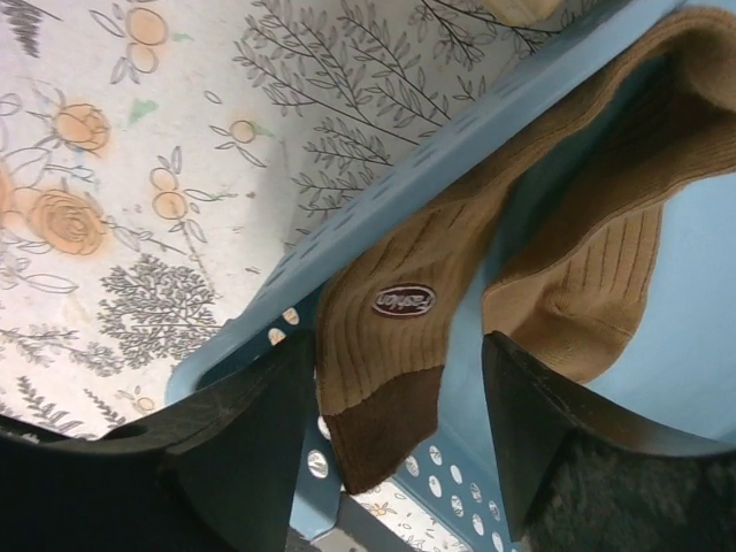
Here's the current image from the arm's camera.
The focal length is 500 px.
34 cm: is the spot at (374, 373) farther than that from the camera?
no
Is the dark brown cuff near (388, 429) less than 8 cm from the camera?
no
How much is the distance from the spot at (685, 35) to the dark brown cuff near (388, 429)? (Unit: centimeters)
roughly 13 cm
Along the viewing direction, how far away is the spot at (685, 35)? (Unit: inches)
roughly 4 in
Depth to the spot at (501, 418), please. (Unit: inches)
roughly 5 in
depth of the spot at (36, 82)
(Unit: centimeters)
roughly 18 cm
